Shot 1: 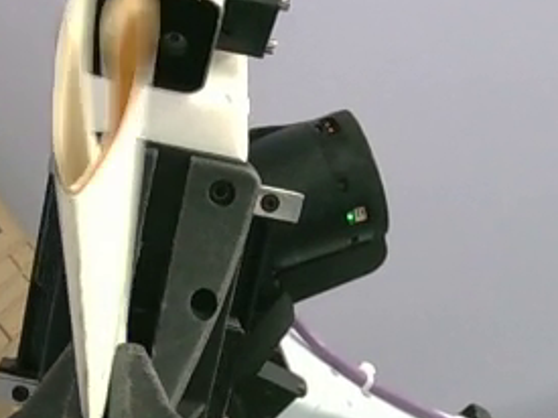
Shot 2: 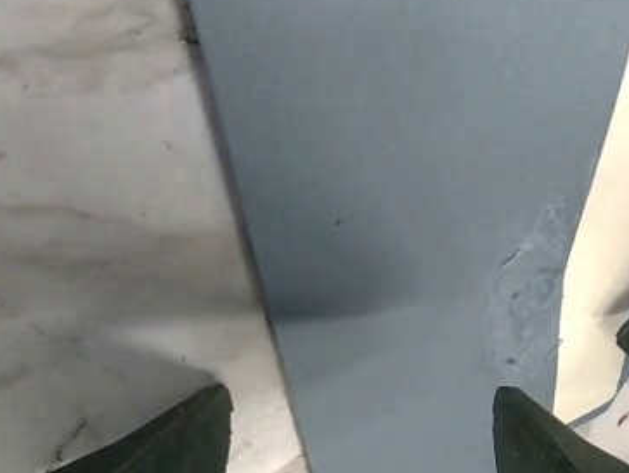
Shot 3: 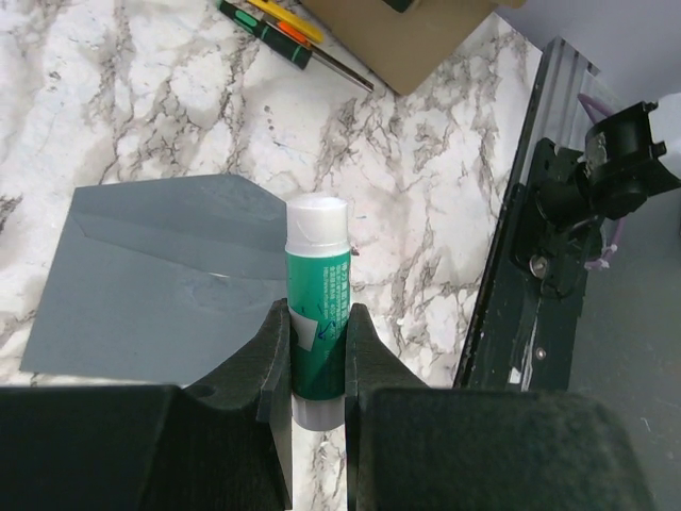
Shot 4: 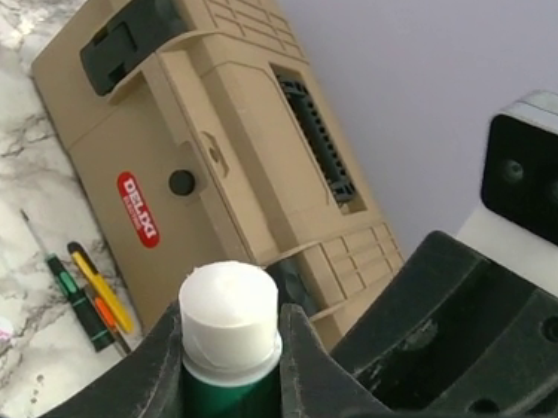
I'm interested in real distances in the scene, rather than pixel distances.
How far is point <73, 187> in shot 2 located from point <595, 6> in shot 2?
They're about 0.107 m apart.
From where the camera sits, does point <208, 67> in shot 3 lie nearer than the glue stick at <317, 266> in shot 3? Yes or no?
No.
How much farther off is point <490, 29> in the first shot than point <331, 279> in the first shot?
Around 0.374 m deeper.
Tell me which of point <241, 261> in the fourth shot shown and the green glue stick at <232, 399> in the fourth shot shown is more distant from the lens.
That would be point <241, 261> in the fourth shot shown.
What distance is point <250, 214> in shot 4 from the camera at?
The depth is 0.486 m.
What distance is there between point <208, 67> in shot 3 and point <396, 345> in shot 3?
0.304 m or so.
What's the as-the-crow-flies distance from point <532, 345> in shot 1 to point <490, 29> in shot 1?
About 0.309 m.
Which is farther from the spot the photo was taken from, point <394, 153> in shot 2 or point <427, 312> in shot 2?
Point <427, 312> in shot 2, I'd say.
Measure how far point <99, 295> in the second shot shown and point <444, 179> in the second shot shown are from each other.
They're about 0.073 m apart.
